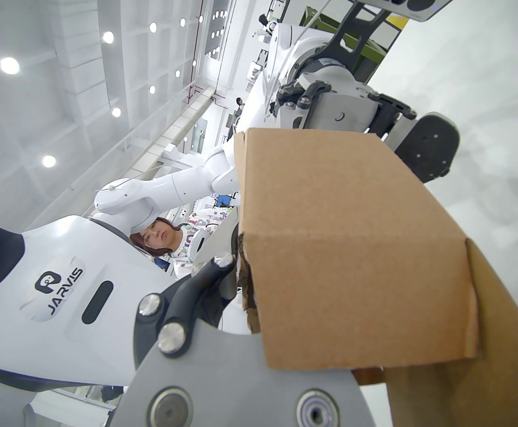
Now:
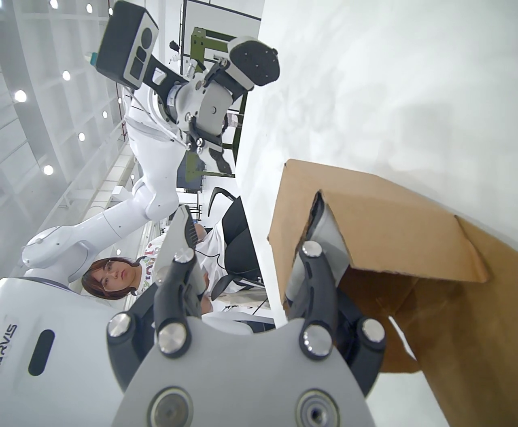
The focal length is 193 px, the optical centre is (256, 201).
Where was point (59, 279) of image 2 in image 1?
[123, 228]
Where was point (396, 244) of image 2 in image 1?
moved
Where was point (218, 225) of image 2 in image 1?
hidden
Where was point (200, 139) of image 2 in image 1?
moved
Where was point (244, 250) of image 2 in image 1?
hidden
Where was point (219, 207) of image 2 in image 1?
hidden
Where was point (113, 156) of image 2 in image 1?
[174, 115]
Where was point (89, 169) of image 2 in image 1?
[151, 121]
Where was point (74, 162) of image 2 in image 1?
[140, 111]
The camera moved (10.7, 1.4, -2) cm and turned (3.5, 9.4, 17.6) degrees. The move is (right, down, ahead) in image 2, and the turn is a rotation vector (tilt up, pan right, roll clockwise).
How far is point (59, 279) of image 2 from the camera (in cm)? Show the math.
In image 1: (123, 228)
Lens distortion: too large to triangulate
Depth ≈ 40.6 cm
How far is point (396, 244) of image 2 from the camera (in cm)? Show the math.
In image 1: it moved, so can't triangulate
Depth ≈ 7.5 cm
